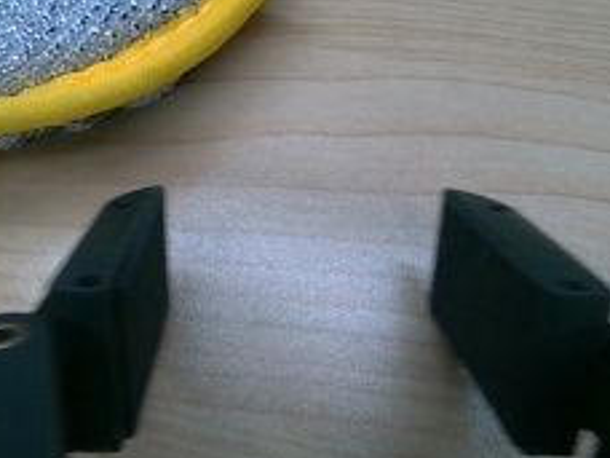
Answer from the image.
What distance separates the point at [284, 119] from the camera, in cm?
13.2 centimetres.
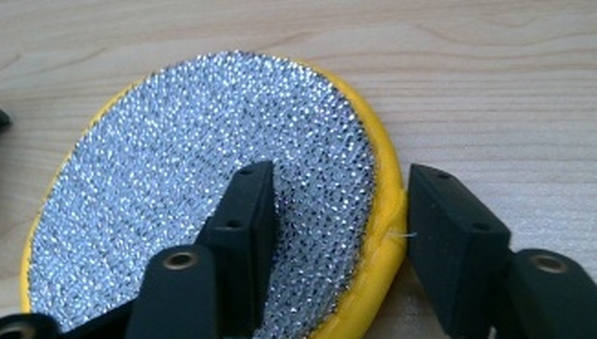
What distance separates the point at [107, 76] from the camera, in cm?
20.1 centimetres.
